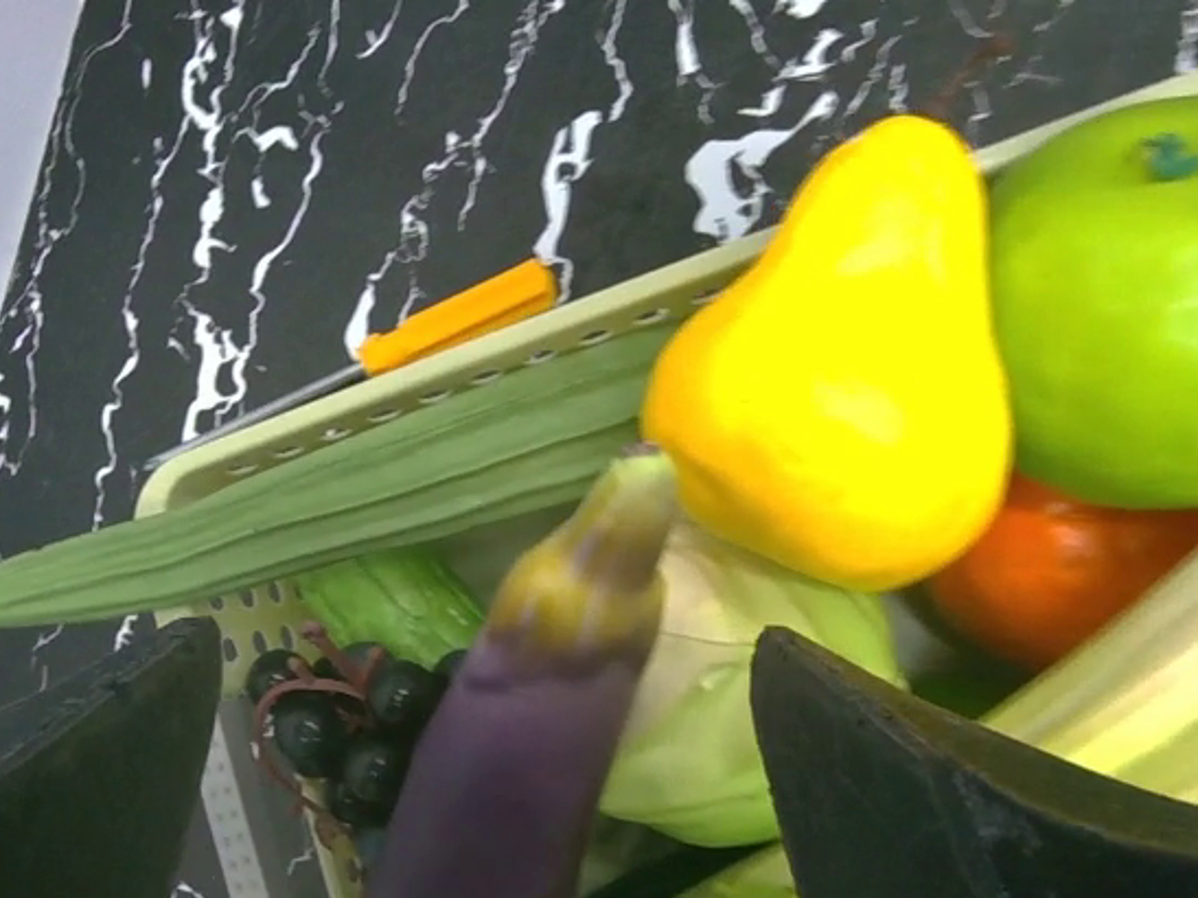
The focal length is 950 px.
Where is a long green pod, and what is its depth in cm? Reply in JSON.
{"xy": [496, 454], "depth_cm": 23.3}
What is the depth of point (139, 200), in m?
0.354
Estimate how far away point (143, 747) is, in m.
0.119
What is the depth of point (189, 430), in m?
0.346
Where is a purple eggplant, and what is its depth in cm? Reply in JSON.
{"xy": [469, 888], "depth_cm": 19.4}
